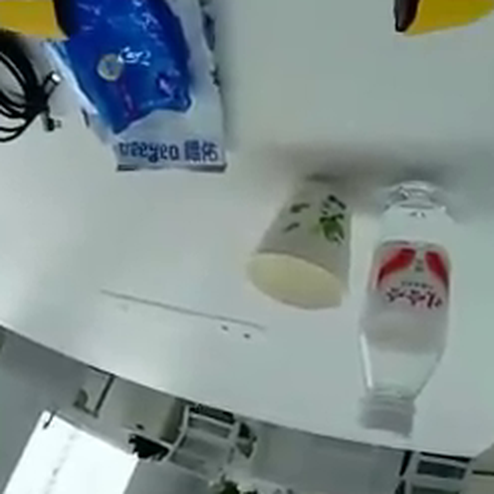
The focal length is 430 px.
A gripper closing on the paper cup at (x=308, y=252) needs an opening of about 64 mm.
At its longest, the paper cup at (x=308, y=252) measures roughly 94 mm.
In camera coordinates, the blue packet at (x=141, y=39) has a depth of 254 mm.
